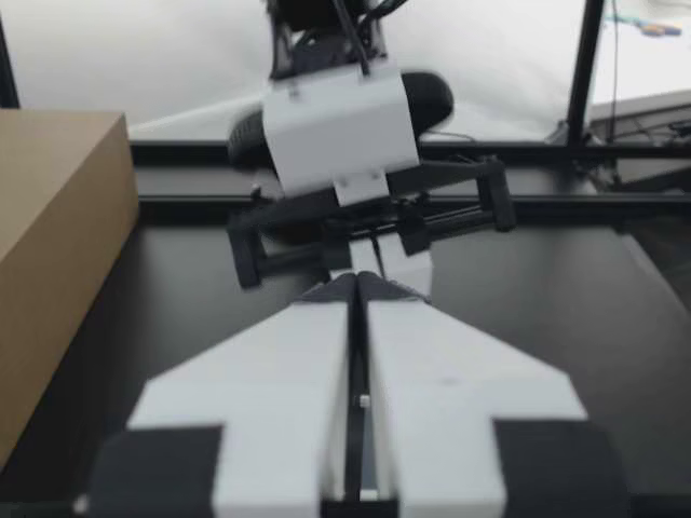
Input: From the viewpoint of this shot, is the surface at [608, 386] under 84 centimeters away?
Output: yes
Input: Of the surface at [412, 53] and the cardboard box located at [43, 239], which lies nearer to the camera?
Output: the cardboard box located at [43, 239]
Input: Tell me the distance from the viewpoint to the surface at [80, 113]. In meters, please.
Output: approximately 0.685 meters
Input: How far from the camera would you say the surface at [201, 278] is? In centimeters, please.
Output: approximately 66.3 centimeters
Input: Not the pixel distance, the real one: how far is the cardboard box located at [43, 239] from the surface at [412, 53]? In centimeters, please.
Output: approximately 60.3 centimeters
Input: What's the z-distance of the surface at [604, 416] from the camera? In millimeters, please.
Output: approximately 512 millimeters
